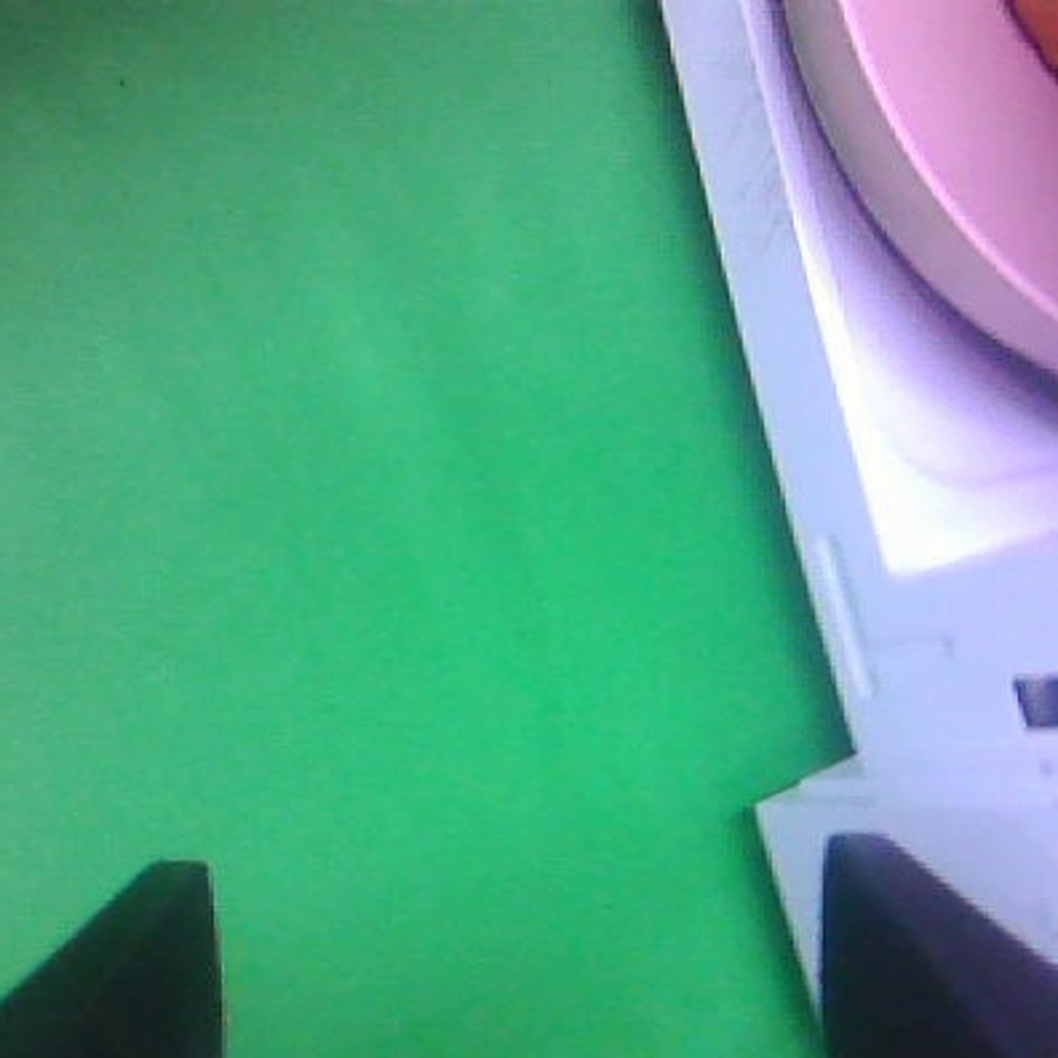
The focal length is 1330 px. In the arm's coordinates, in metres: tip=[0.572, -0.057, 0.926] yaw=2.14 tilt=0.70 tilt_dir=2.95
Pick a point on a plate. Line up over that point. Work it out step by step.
Plate: at (1040, 228)
Spot straight below the gripper: (64, 844)
Error right in the image ≈ 0.202 m
Error up in the image ≈ 0.141 m
Image right, in the arm's axes = (cos(yaw), sin(yaw)) = (cos(2.14), sin(2.14)) = (-0.539, 0.842)
Image up, in the arm's axes = (-sin(yaw), cos(yaw)) = (-0.842, -0.539)
Move = error right × image right + error up × image up = 0.202 × (-0.539, 0.842) + 0.141 × (-0.842, -0.539) = (-0.228, 0.094) m
New position = tip + move = (0.572, -0.057) + (-0.228, 0.094) = (0.344, 0.037) m
Length of the move = √((-0.228)² + 0.094²) = 0.247 m
Lined up to begin with (within 0.02 m)? 0.247 ≥ 0.02, so no
